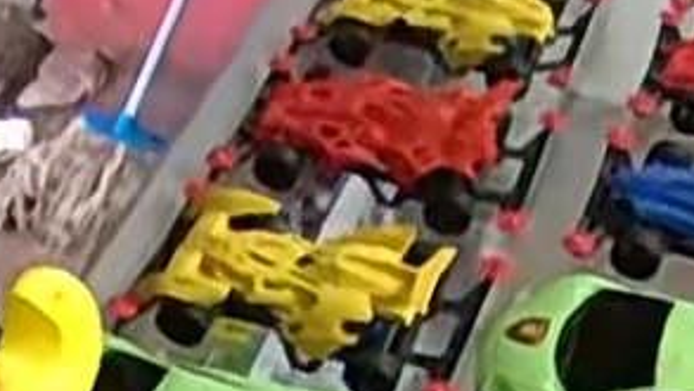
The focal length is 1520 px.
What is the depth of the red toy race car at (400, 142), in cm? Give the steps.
Opposite edges: (210, 156), (534, 169)
Real size ~ 14.9 cm
Size in the image = sqrt((534 - 210)**2 + (169 - 156)**2) = 324 px
Depth = focal length * real size / size in the image = 1520 * 14.9 / 324 = 69.9 cm
